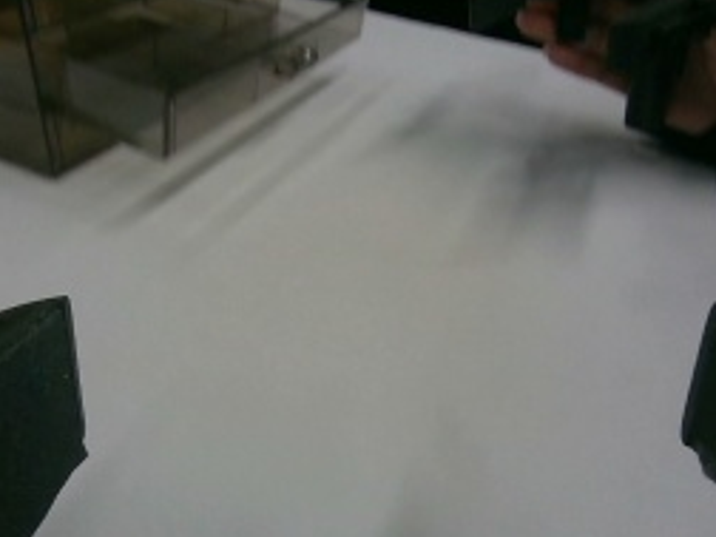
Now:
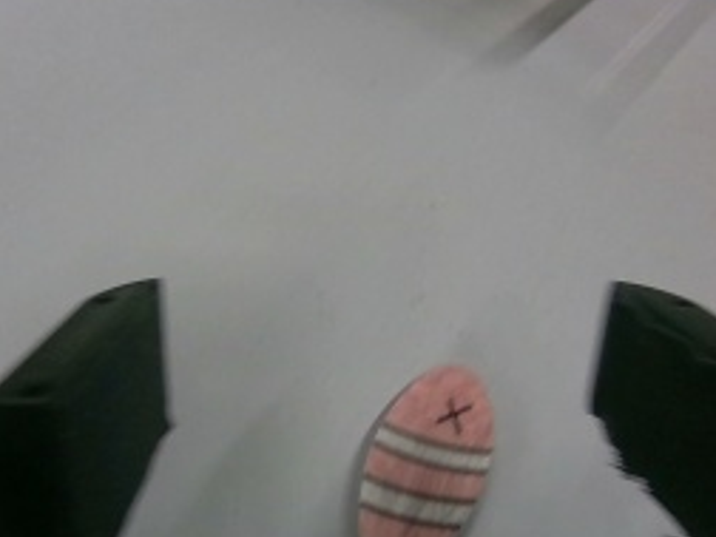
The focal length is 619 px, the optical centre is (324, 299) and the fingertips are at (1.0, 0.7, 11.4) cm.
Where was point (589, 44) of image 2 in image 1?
[196, 201]
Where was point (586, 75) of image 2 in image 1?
[187, 223]
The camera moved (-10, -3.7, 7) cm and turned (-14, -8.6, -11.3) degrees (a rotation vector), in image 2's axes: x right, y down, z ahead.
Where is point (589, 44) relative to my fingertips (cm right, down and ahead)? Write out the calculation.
In image 1: (196, 201)
Lens distortion: small
With the camera's turn undone = (196, 201) rotated by (14, 8.6, 11.3) degrees = (323, 24)
Disparity in x = 323 - 589 = -266 px
Pixels from centre = 323 - 324 = -1 px
Depth = (focal length * move right - pixels from centre * move ahead) / disparity = (619 * (-10) - (-1) * 7) / (-266) = (-6190 - (-7)) / (-266) = -6183 / (-266) = 23.2 cm
Right of the camera: about 10.0 cm
Down from the camera: about -9.7 cm
Offset = (right, down, depth) - fingertips = (10.0, -9.7, 23.2) - (1.0, 0.7, 11.4) = (9.0, -10.4, 11.8) cm
Is that point where the fingertips would close? no
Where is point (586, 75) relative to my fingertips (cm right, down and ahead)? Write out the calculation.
In image 1: (187, 223)
Lens distortion: small
With the camera's turn undone = (187, 223) rotated by (14, 8.6, 11.3) degrees = (310, 47)
Disparity in x = 310 - 586 = -276 px
Pixels from centre = 310 - 324 = -14 px
Depth = (focal length * move right - pixels from centre * move ahead) / disparity = (619 * (-10) - (-14) * 7) / (-276) = (-6190 - (-98)) / (-276) = -6092 / (-276) = 22.1 cm
Right of the camera = (x - centre x) * depth / focal length = (586 - 324) * 22.1 / 619 = 9.4 cm
Down from the camera = (y - centre y) * depth / focal length = (75 - 299) * 22.1 / 619 = -8.0 cm
Offset = (right, down, depth) - fingertips = (9.4, -8.0, 22.1) - (1.0, 0.7, 11.4) = (8.4, -8.7, 10.7) cm
Is that point where the fingertips would close? no
